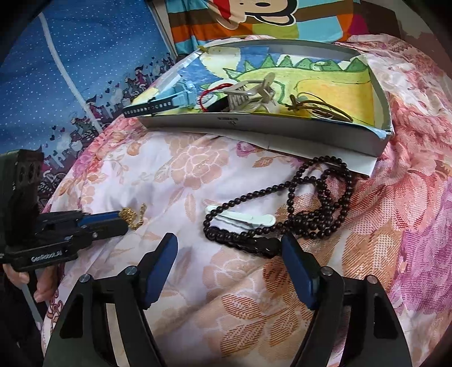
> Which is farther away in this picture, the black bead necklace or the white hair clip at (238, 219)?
The white hair clip, it's more distant.
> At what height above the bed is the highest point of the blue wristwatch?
It reaches 6.0 cm.
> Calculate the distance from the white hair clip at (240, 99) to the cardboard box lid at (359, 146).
My estimate is 13.0 cm.
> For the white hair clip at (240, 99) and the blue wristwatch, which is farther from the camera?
The blue wristwatch lies farther out.
